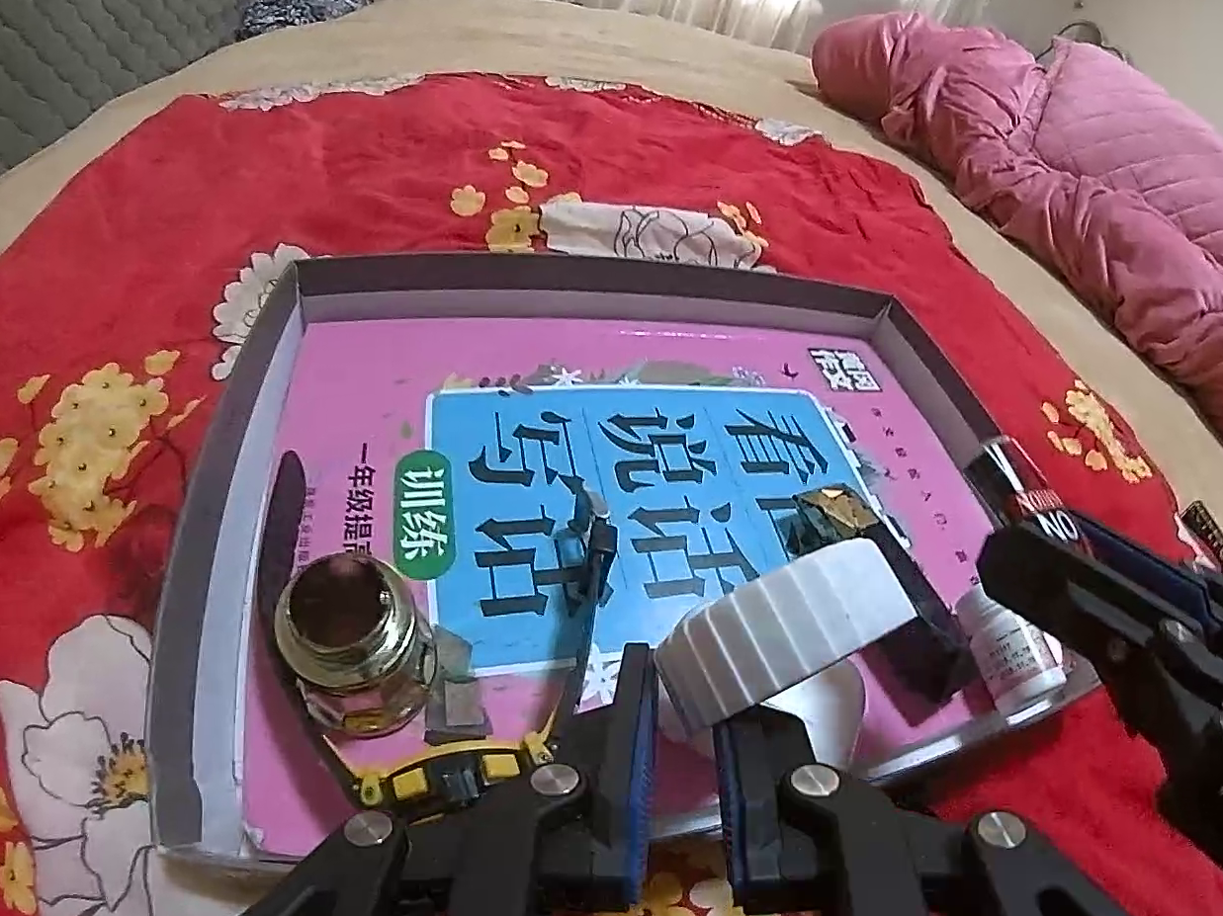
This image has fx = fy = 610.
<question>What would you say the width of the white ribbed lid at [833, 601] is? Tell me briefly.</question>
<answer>Around 1.8 cm across.</answer>
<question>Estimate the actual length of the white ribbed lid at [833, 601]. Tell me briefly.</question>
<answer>Somewhere around 4.5 cm.</answer>
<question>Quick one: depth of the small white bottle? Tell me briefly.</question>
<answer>The small white bottle sits about 17.8 cm away.</answer>
